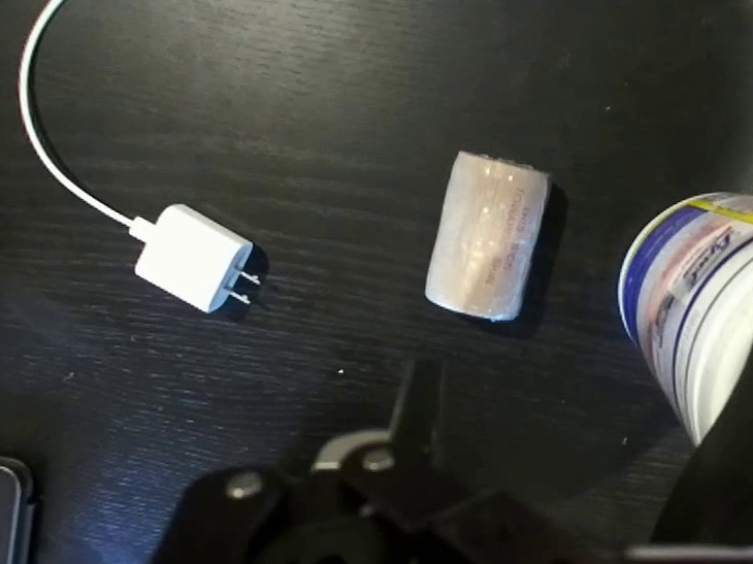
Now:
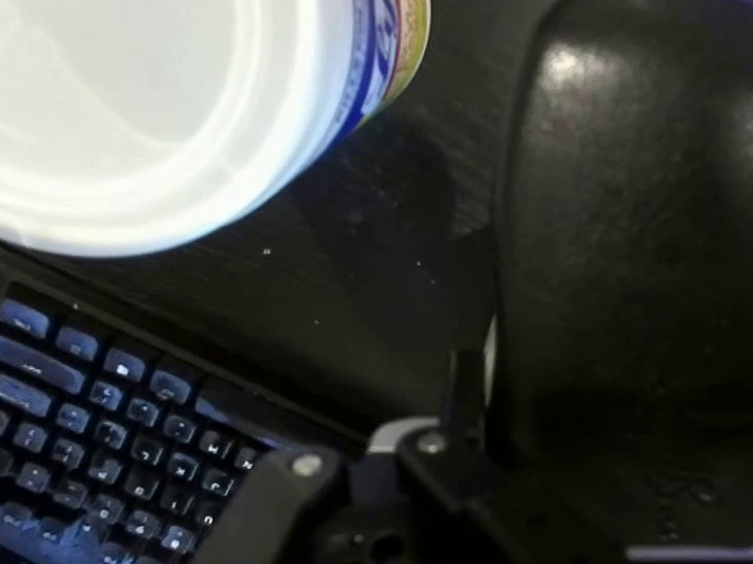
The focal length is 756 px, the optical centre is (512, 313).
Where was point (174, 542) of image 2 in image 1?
out of view
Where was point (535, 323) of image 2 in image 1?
moved
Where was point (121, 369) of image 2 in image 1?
out of view
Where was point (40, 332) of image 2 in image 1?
out of view
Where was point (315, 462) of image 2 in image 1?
on the gripper
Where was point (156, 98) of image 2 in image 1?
out of view
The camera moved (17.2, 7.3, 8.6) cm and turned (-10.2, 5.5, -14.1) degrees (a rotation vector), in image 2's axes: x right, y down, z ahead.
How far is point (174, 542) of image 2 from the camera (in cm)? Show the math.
Same point in image 1: out of view, so can't triangulate
Estimated depth: about 39.6 cm
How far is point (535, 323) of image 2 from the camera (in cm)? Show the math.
Same point in image 1: it moved, so can't triangulate
Estimated depth: about 13.5 cm
